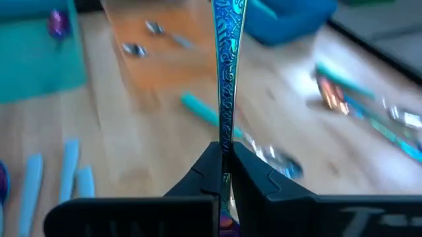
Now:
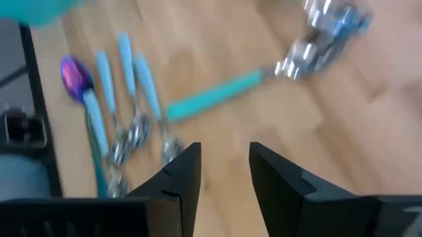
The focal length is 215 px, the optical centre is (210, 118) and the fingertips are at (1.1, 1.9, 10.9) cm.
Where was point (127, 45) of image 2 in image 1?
[74, 155]
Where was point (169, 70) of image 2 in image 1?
[117, 186]
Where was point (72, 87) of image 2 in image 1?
out of view
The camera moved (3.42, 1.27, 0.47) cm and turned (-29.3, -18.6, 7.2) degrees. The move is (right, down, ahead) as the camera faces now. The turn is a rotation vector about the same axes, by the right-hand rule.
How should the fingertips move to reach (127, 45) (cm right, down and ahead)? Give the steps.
In image 1: (74, 155)
Lens distortion: small
Corrected for the turn = (74, 155) rotated by (29.3, 18.6, -7.2) degrees = (154, 55)
Disparity in x = 154 − 127 = 27 px
Pixels from centre = 154 − 210 = -56 px
Depth = (focal length × move right − pixels from centre × move ahead) / disparity = (215 × 3.42 − (-56) × 0.47) / 27 = (735.3 − (-26.32)) / 27 = 761.62 / 27 = 28.2 cm
Right of the camera = (x − centre x) × depth / focal length = (127 − 210) × 28.2 / 215 = -10.9 cm
Down from the camera = (y − centre y) × depth / focal length = (45 − 118) × 28.2 / 215 = -9.6 cm
Offset = (right, down, depth) − fingertips = (-10.9, -9.6, 28.2) − (1.1, 1.9, 10.9) = (-12.0, -11.5, 17.3) cm
Between the fingers? no
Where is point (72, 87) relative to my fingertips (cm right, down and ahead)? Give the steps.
In image 1: out of view, so can't triangulate
Depth ≈ 27.9 cm
Right of the camera ≈ -18.2 cm
Down from the camera ≈ -4.0 cm
Offset = (right, down, depth) − fingertips = (-18.2, -4.0, 27.9) − (1.1, 1.9, 10.9) = (-19.3, -5.9, 17.0) cm
Between the fingers? no
